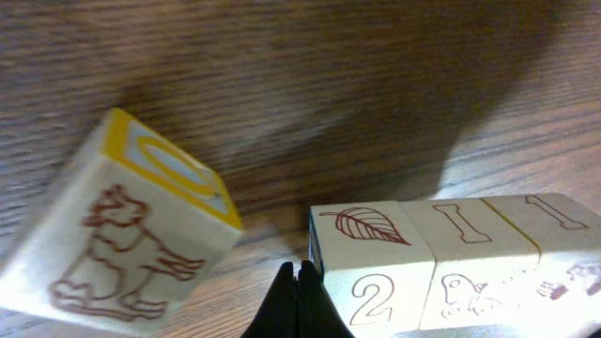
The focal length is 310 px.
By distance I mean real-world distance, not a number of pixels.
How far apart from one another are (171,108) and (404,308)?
0.08 meters

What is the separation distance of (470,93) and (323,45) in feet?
0.22

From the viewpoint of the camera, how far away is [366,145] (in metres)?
0.10

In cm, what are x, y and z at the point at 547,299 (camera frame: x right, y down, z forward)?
(7.4, 3.9, 9.0)

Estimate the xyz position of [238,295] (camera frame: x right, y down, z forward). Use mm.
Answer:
(-23, 45, 108)

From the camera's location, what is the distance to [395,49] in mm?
94

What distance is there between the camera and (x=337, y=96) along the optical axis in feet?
0.30

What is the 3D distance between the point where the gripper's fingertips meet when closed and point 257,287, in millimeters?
24

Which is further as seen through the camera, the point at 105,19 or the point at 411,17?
the point at 411,17

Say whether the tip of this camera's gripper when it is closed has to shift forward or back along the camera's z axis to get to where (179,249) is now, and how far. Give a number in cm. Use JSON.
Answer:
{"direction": "back", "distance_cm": 4.0}

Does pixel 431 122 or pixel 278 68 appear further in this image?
pixel 431 122

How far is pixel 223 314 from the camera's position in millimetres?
110

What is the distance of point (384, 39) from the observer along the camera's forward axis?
9.1 cm

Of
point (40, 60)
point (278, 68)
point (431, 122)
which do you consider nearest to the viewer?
point (40, 60)

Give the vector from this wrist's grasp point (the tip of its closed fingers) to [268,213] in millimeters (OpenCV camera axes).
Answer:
(-10, -20, 4)

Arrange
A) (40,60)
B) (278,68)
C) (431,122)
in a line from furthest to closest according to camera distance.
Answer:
1. (431,122)
2. (278,68)
3. (40,60)

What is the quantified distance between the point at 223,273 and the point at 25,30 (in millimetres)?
80

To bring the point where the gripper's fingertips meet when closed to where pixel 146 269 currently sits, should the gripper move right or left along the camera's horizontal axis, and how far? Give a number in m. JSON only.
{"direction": "left", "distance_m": 0.027}

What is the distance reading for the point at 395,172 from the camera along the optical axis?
116 millimetres

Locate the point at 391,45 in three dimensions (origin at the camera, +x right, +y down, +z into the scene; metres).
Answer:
(0.027, -0.038, 0.093)

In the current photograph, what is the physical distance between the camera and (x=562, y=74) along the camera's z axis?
135mm

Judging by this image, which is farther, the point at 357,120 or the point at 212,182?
the point at 357,120

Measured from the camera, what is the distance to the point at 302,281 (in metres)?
0.08

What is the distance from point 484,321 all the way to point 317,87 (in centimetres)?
8.7

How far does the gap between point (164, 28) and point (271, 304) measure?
6.6cm

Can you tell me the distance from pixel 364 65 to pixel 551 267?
0.08m

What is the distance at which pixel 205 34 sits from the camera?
0.234ft
